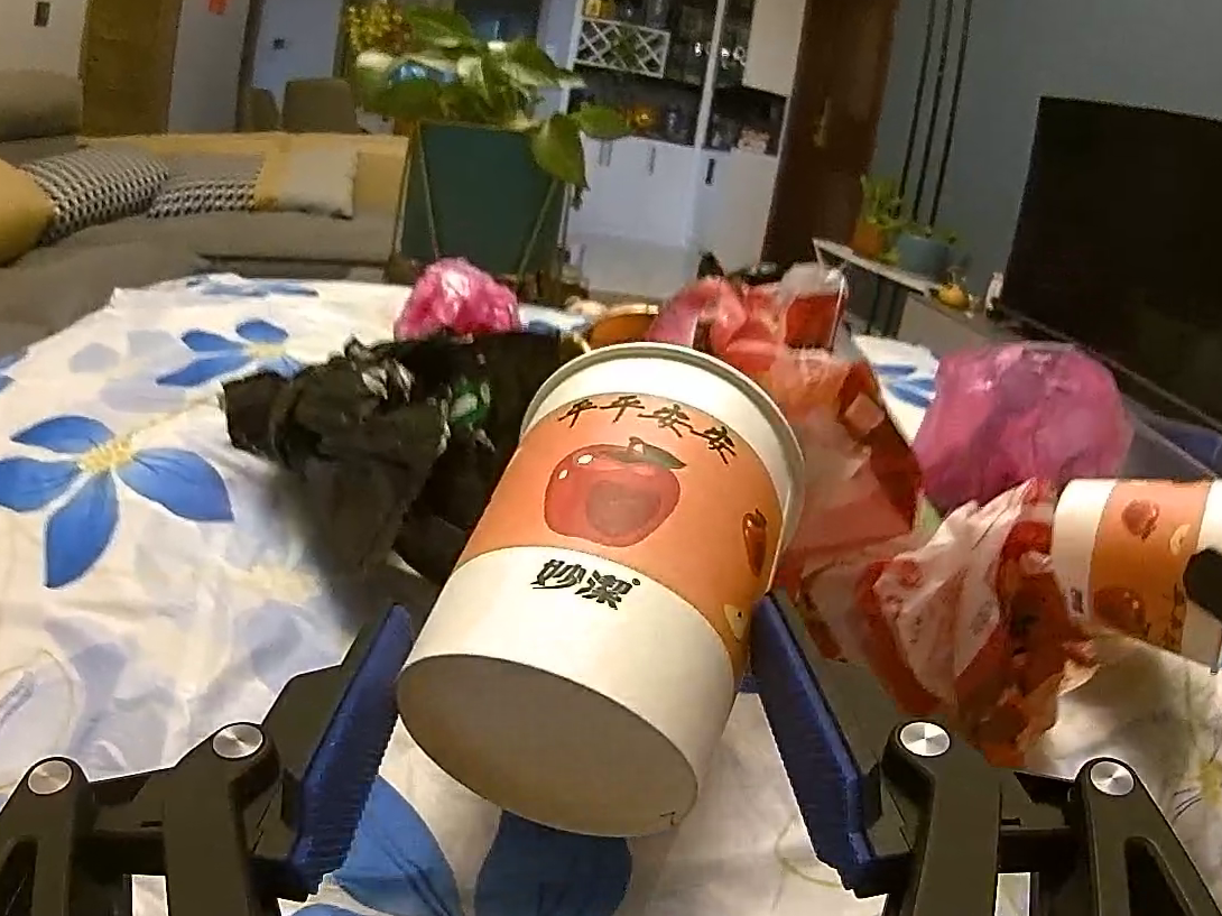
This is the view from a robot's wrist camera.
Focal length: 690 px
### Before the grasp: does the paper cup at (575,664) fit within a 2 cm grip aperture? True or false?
False

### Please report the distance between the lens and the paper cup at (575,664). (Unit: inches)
Approx. 3.6 in

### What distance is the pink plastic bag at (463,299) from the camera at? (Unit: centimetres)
Approx. 32.0 cm

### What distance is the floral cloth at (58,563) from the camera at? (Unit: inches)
Approx. 6.3 in

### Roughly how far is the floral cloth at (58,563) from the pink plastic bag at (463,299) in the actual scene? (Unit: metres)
Approx. 0.217 m

